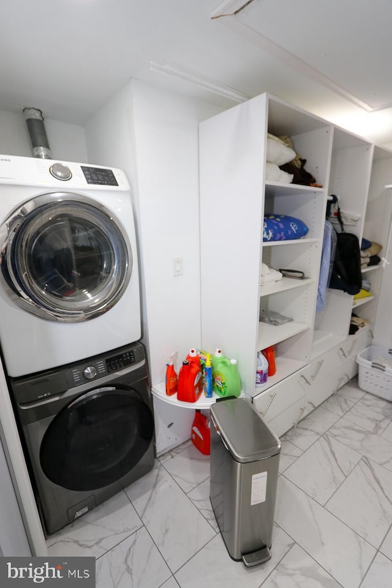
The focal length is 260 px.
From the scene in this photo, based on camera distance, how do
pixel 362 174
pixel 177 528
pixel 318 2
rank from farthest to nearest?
1. pixel 362 174
2. pixel 177 528
3. pixel 318 2

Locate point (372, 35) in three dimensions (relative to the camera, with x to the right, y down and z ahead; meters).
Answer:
(0.69, -1.01, 1.02)

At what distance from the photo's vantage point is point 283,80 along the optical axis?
1361 mm

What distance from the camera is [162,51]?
112cm

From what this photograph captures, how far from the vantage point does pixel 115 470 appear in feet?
4.90

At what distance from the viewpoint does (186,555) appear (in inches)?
51.1

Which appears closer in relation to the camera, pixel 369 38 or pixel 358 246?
pixel 369 38

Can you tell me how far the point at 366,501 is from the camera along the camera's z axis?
60.7 inches

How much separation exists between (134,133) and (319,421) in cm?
243

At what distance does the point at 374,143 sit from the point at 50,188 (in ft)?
7.54

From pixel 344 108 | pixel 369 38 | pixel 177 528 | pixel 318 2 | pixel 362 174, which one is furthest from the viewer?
pixel 362 174

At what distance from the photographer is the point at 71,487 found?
1357mm

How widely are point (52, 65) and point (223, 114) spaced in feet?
2.72

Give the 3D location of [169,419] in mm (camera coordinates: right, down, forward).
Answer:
(-186, 875, 1831)

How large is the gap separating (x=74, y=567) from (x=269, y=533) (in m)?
0.93

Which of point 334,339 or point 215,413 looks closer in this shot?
point 215,413

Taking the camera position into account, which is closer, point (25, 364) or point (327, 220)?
point (25, 364)

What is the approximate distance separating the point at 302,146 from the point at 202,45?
3.11 feet

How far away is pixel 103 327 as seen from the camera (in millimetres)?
1376

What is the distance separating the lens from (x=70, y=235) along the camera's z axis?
49.3 inches

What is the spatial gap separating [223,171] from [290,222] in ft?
1.71

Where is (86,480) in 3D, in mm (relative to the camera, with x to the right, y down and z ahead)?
(-583, 995, 1398)

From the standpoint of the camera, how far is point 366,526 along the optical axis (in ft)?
4.63
